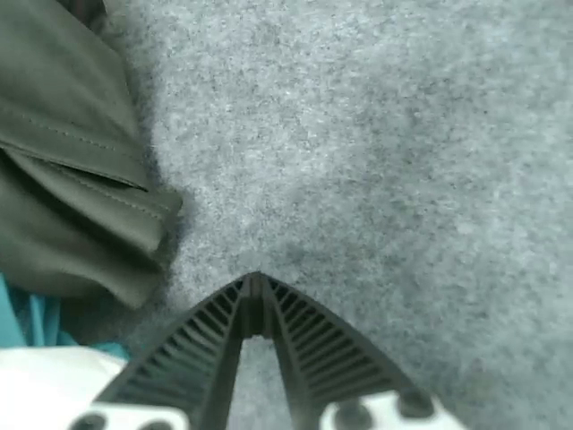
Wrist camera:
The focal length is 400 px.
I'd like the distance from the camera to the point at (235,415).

~14.4cm

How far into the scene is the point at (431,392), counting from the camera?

~14.0cm

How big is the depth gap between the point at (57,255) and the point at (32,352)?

~2.3cm

